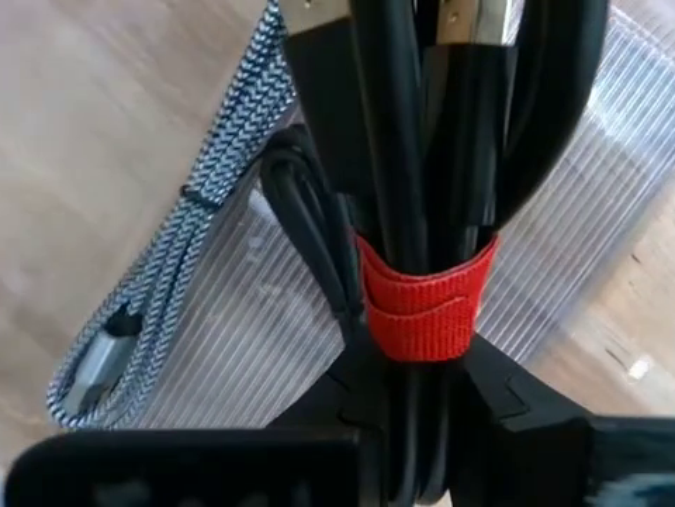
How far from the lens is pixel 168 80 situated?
0.465 ft

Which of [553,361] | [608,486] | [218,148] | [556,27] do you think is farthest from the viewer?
[553,361]

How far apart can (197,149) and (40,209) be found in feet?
0.181

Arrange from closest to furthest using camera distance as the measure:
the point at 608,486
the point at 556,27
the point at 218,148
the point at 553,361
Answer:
the point at 608,486 → the point at 556,27 → the point at 218,148 → the point at 553,361

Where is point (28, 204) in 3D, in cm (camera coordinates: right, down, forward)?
(-9.9, -1.6, 15.1)

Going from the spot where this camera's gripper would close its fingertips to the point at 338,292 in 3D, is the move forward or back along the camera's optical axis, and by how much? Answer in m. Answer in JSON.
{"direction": "forward", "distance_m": 0.025}

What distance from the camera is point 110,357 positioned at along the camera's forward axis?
142mm

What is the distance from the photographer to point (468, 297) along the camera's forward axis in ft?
0.233

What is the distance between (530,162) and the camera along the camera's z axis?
0.066m

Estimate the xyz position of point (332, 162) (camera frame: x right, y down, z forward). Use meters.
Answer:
(-0.001, -0.014, 0.071)

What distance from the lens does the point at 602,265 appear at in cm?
14.0

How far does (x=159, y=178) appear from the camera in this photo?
14.6 centimetres

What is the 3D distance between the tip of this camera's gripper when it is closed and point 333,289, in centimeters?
3.2

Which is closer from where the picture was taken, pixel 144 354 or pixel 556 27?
pixel 556 27

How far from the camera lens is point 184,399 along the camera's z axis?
0.155m

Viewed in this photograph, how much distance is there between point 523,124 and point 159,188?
11.7 centimetres

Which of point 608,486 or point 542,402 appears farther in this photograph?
point 542,402

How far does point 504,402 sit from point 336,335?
0.090 meters

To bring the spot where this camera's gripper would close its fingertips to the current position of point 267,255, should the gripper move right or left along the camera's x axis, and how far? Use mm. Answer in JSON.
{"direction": "left", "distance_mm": 39}

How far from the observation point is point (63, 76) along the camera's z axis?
5.67 inches

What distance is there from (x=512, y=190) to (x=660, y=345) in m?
0.117

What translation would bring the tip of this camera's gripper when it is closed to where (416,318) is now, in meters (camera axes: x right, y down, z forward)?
(-0.005, -0.008, -0.038)

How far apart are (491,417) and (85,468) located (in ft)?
0.152

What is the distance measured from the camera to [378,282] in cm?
7.1

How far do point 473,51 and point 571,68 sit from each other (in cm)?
1.4

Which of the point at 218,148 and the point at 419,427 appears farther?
the point at 218,148

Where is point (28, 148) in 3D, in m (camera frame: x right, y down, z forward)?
(-0.097, -0.033, 0.148)
